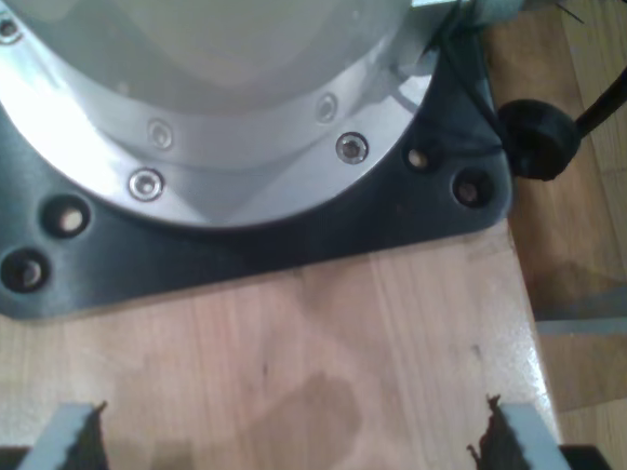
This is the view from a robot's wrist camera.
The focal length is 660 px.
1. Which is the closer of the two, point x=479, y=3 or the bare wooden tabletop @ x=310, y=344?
point x=479, y=3
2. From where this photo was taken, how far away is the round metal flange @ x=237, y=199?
15.6 centimetres
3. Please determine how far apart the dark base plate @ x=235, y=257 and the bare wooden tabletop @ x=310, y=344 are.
3.6 centimetres
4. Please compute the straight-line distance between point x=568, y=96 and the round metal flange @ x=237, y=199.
109.3 centimetres
